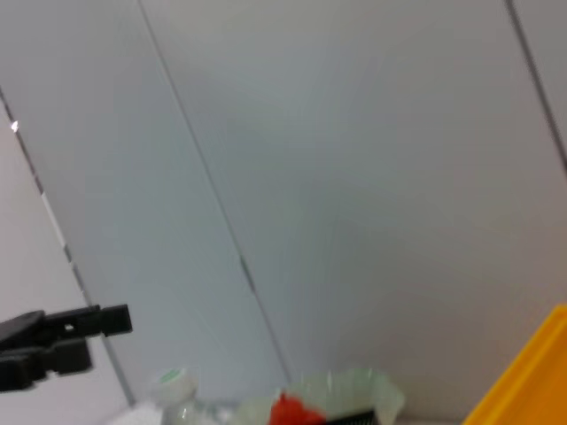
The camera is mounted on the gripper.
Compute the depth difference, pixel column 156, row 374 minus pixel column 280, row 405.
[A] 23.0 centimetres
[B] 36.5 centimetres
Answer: [B] 36.5 centimetres
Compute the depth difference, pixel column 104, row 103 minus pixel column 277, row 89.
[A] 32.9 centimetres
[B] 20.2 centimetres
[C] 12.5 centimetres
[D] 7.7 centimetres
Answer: [B] 20.2 centimetres
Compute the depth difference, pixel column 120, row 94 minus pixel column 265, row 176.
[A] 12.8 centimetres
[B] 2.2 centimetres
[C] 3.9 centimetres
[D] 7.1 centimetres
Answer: [A] 12.8 centimetres
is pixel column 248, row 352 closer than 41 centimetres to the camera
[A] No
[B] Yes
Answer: [A] No
